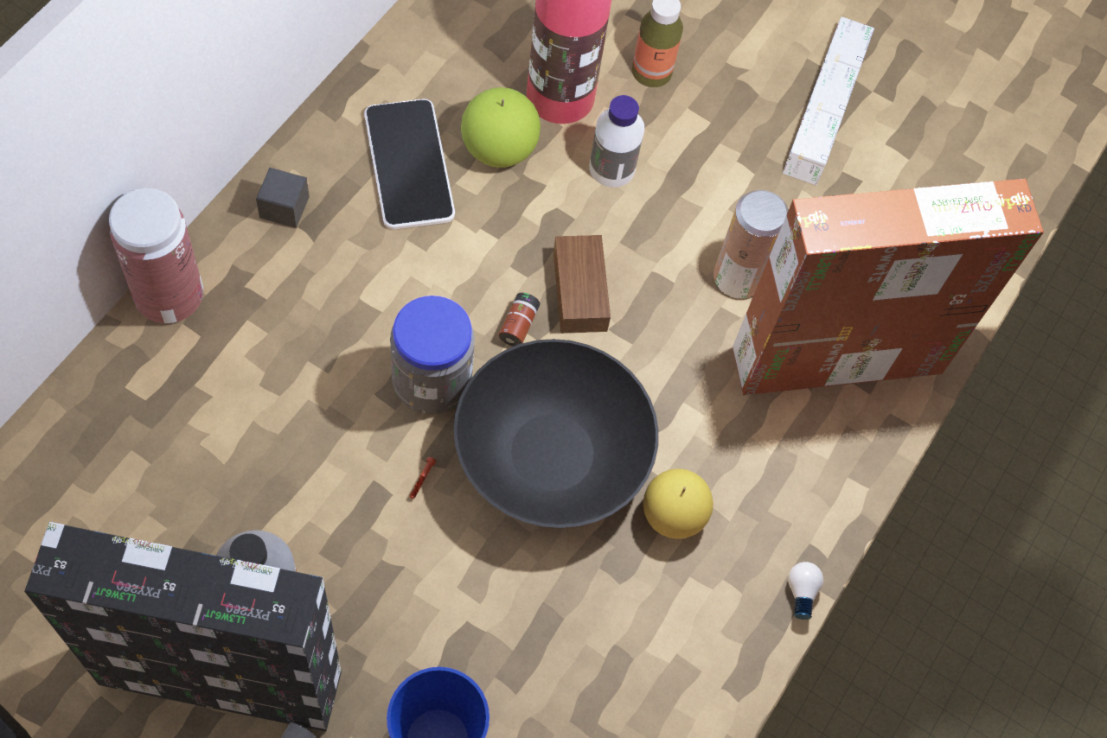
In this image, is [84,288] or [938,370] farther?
[938,370]

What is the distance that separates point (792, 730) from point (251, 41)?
1.27m

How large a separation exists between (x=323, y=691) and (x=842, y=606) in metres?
1.18

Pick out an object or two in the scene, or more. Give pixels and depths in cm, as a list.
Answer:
- phone [409,164]: 159.3 cm
- block [283,197]: 152.6 cm

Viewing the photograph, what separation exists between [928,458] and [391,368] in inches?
45.71

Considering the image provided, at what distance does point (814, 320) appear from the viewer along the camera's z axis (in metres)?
1.38

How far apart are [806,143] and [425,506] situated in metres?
0.57

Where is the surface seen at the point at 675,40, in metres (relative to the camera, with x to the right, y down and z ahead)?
(0.131, -0.353, 1.605)

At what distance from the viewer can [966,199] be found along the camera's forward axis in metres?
1.29

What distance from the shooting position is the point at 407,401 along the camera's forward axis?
4.796 ft

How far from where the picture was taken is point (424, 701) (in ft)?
4.34

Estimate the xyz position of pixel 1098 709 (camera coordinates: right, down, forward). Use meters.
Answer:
(0.805, 0.502, 2.210)

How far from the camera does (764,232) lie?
4.733ft

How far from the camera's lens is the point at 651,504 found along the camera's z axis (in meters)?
1.40

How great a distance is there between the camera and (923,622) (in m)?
2.25

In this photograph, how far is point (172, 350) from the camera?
1486 millimetres

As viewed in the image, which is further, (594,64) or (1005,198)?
(594,64)
